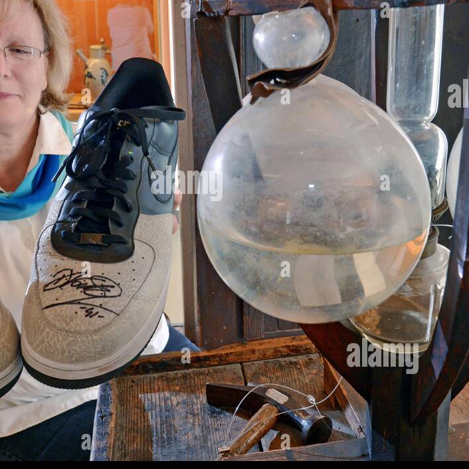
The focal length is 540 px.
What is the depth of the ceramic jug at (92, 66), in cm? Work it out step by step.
Opposite edges: (80, 48), (93, 101)
Real size across the view: about 18.5 cm
Size in the image = sqrt((93 - 80)^2 + (101 - 48)^2) = 55 px
Distance from the camera = focal length * real size / size in the image = 540 * 18.5 / 55 = 181.6 cm
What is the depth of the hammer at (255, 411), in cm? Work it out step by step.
Opposite edges: (220, 450), (331, 435)
Real size across the view: about 14.6 cm
Size in the image = sqrt((331 - 220)^2 + (450 - 435)^2) = 112 px
Distance from the camera = focal length * real size / size in the image = 540 * 14.6 / 112 = 70.4 cm
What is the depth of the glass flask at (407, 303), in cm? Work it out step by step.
Opposite edges: (449, 250), (369, 341)
Real size across the view: about 11.3 cm
Size in the image = sqrt((449 - 369)^2 + (341 - 250)^2) = 121 px
Distance from the camera = focal length * real size / size in the image = 540 * 11.3 / 121 = 50.4 cm
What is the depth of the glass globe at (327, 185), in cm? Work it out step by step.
Opposite edges: (319, 75), (319, 323)
Real size across the view: about 16.2 cm
Size in the image = 323 - 75 = 248 px
Distance from the camera = focal length * real size / size in the image = 540 * 16.2 / 248 = 35.3 cm
